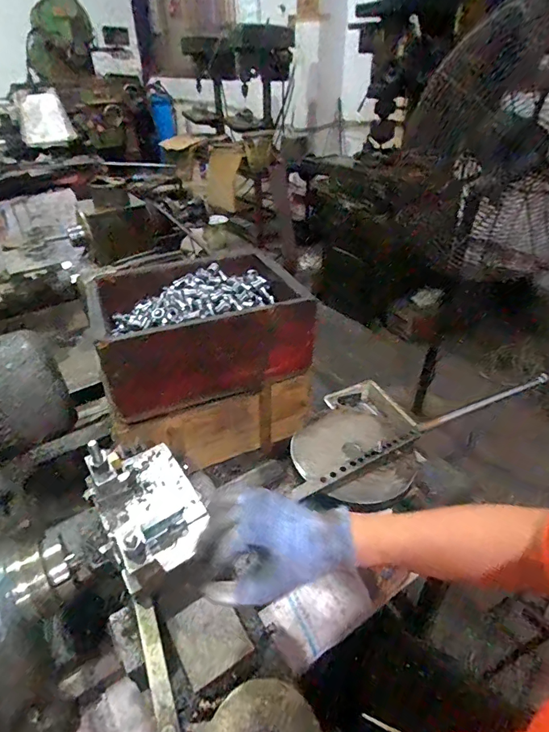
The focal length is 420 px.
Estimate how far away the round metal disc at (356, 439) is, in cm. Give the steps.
Edge pixels: (292, 463), (415, 464)
Real span ≈ 19.0 cm
Apparent span = √((415 - 292)² + (464 - 463)²) = 123 px
Depth = focal length × real span / apparent span = 420 × 19.0 / 123 = 64.9 cm
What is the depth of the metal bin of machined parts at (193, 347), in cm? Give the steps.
Edge pixels: (96, 353), (314, 298)
Real span ≈ 41.6 cm
Apparent span = √((314 - 96)² + (353 - 298)²) = 225 px
Depth = focal length × real span / apparent span = 420 × 41.6 / 225 = 77.7 cm
